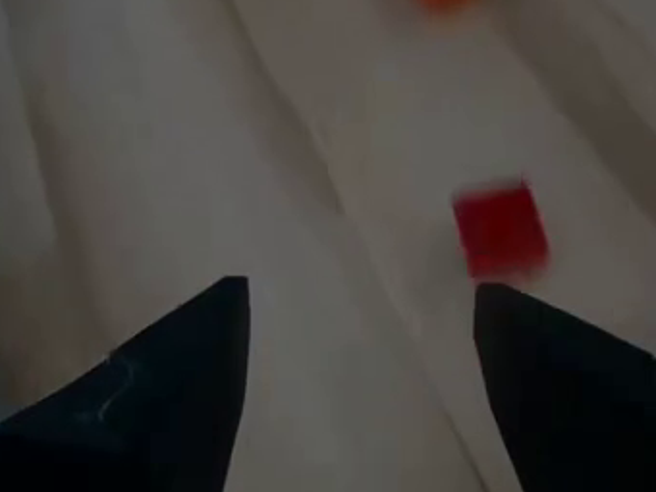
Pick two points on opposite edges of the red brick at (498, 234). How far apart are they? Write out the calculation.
Real size: about 3.1 cm
Opposite edges: (462, 242), (542, 226)
Apparent size = sqrt((542 - 462)^2 + (242 - 226)^2) = 82 px
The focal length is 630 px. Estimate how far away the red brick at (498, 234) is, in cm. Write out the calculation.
Distance from the camera = focal length * real size / apparent size = 630 * 3.1 / 82 = 23.8 cm
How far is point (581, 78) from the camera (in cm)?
29.7
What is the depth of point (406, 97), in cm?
31.5
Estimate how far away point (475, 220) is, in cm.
25.4
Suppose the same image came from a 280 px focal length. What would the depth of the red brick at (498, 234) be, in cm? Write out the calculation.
Distance from the camera = focal length * real size / apparent size = 280 * 3.1 / 82 = 10.6 cm
